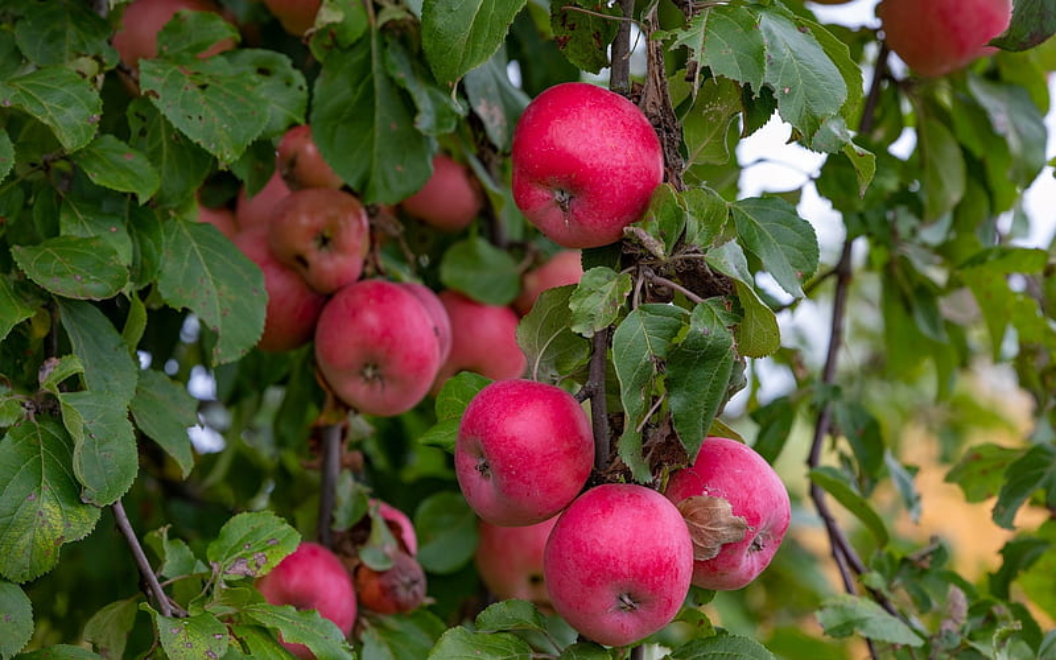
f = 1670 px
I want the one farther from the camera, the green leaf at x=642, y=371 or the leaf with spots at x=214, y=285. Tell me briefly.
The leaf with spots is the farther one.
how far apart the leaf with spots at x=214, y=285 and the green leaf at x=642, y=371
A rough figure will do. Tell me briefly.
Somewhere around 28 cm.
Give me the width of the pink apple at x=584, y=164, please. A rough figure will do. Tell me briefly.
Somewhere near 6 cm.
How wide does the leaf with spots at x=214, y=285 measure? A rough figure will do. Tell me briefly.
Looks like 4 cm.
